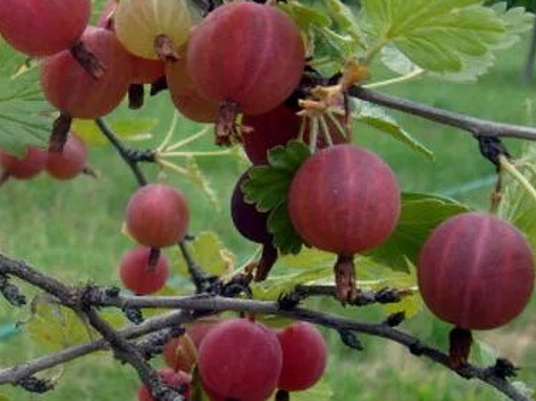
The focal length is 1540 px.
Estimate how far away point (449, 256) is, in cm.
26.3
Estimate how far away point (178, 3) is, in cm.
27.5
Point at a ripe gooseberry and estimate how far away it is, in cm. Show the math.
Location: (344, 206)
Edge pixels: (343, 145), (346, 300)
Size in pixels = √((346 - 343)² + (300 - 145)²) = 155 px
Physical size ≈ 2.6 cm
Distance from the camera = focal length · physical size / size in pixels = 1540 · 2.6 / 155 = 25.8 cm
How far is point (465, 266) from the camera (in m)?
0.261
